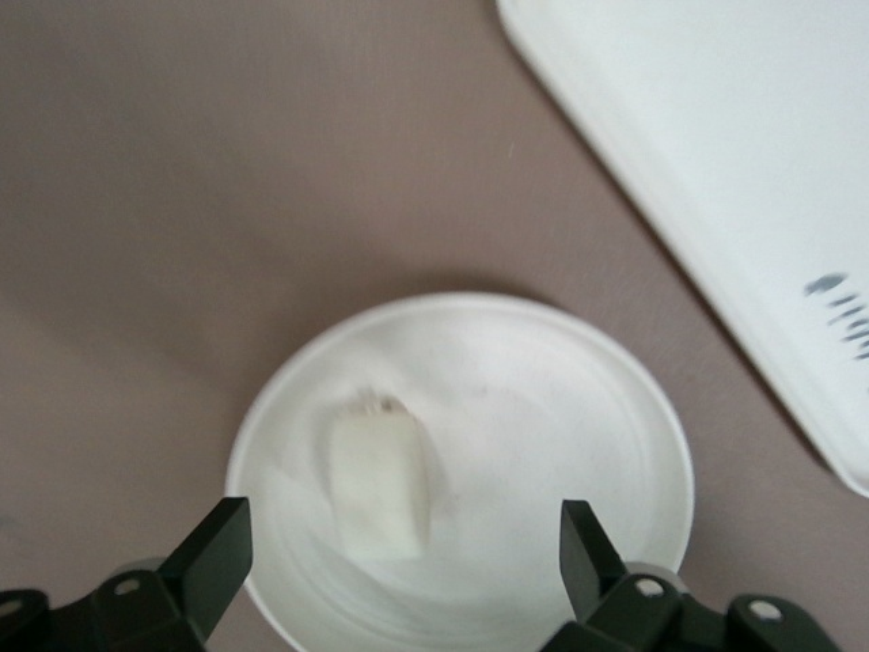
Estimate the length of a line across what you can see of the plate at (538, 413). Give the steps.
Actual size: about 19.9 cm
Edges: (228, 472), (691, 472)
Size in pixels = 691 - 228 = 463 px
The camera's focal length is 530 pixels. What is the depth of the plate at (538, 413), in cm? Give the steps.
Distance = focal length * actual size / size in pixels = 530 * 19.9 / 463 = 22.8 cm
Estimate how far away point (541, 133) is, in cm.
21.0
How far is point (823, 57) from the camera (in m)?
0.197
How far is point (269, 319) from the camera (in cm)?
22.8
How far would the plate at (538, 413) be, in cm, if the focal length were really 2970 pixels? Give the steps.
Distance = focal length * actual size / size in pixels = 2970 * 19.9 / 463 = 127.7 cm
